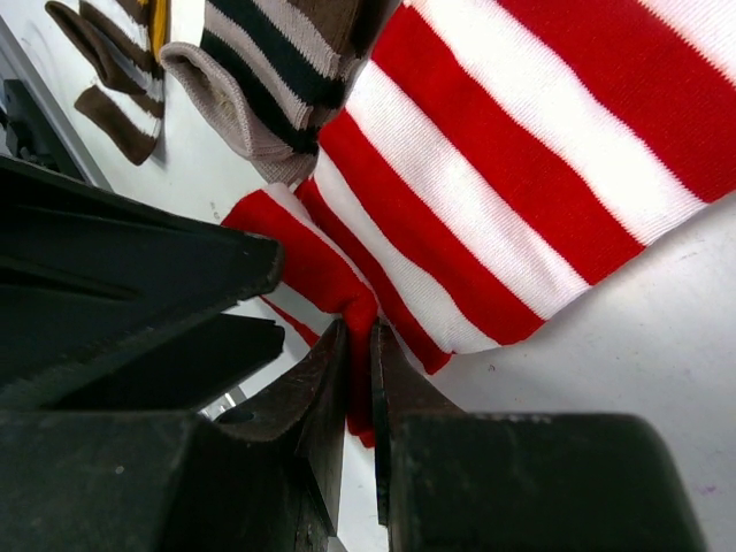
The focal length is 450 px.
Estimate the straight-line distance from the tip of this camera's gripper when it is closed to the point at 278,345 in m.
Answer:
0.044

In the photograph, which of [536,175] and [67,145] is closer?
[536,175]

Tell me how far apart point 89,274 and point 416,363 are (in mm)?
97

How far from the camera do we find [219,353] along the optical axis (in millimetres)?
170

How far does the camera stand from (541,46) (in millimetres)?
97

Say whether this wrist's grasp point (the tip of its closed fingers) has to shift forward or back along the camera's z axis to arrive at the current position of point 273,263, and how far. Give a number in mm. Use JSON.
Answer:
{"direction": "back", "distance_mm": 30}

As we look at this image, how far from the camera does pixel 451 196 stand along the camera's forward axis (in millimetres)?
116

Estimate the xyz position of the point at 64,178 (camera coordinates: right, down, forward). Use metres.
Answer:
(-0.076, -0.023, 0.109)

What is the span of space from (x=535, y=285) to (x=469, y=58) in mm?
57

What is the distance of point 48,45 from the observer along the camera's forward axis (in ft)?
0.980

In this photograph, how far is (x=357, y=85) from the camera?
126 millimetres

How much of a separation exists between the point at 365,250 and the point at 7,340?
0.298 feet

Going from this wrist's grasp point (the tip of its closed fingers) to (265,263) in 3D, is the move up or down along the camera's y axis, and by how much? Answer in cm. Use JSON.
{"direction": "up", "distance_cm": 2.1}

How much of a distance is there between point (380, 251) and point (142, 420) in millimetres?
107

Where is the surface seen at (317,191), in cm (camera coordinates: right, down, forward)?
(-1.9, -2.6, 14.3)

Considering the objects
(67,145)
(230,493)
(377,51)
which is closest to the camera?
(230,493)

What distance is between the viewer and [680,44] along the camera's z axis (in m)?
0.083

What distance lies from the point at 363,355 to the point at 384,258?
0.099ft

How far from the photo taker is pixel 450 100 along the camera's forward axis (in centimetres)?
11.2

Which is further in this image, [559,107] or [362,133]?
[362,133]

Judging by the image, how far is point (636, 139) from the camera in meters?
0.092

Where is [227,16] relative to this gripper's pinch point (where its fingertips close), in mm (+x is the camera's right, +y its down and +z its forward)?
(-47, -109, 8)

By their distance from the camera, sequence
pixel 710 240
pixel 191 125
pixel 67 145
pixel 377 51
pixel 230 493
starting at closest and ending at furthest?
pixel 230 493
pixel 710 240
pixel 377 51
pixel 191 125
pixel 67 145

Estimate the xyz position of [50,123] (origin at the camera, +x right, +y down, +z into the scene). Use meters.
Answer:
(-0.246, -0.113, 0.335)

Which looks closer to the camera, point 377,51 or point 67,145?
point 377,51

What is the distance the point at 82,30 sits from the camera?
215mm

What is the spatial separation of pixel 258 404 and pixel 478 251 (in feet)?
0.215
